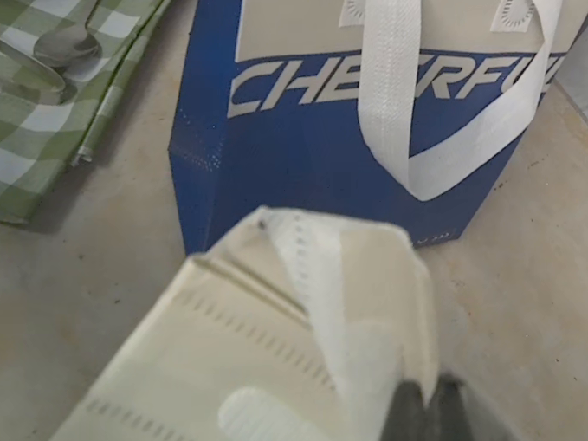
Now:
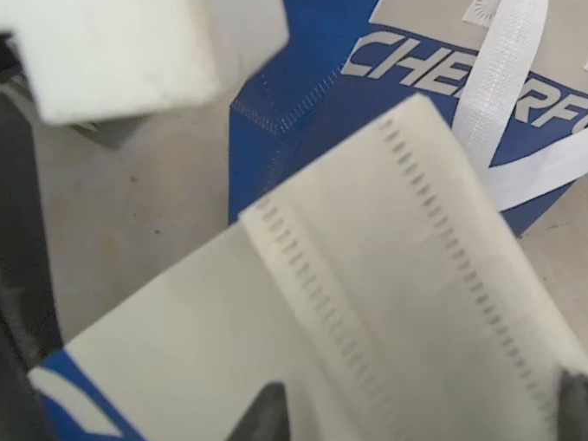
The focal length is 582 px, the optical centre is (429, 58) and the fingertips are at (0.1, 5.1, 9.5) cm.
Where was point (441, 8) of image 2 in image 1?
[311, 22]
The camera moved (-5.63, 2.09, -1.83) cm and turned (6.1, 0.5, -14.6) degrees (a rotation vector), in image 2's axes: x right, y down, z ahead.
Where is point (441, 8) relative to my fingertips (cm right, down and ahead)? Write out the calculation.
Same point in image 1: (311, 22)
Lens distortion: small
With the camera's turn undone = (311, 22) rotated by (-6.1, -0.5, 14.6) degrees = (311, 54)
Disparity in x = 311 - 441 = -130 px
Pixels from centre = 311 - 429 = -118 px
Depth = (focal length × move right - pixels from centre × move ahead) / disparity = (582 × (-5.63) - (-118) × (-1.83)) / (-130) = (-3276.66 - 215.94) / (-130) = -3492.6 / (-130) = 26.9 cm
Right of the camera ≈ 0.5 cm
Down from the camera ≈ -2.1 cm
Offset = (right, down, depth) - fingertips = (0.5, -2.1, 26.9) - (0.1, 5.1, 9.5) = (0.4, -7.2, 17.4) cm
Between the fingers? no
